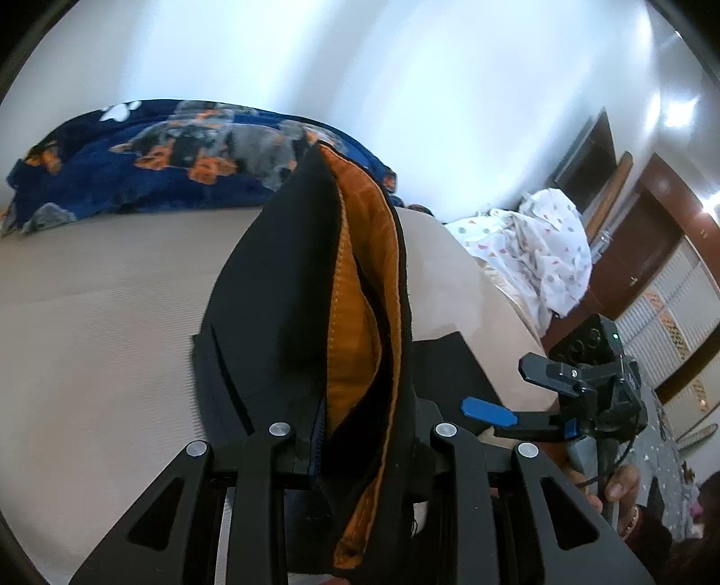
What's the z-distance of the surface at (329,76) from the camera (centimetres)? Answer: 42.6 cm
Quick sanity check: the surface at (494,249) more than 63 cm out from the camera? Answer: yes
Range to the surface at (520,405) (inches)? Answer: 15.7 in
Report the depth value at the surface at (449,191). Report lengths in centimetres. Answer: 85.4 cm
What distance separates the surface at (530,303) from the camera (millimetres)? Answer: 803 mm
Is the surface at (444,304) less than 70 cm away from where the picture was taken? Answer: yes
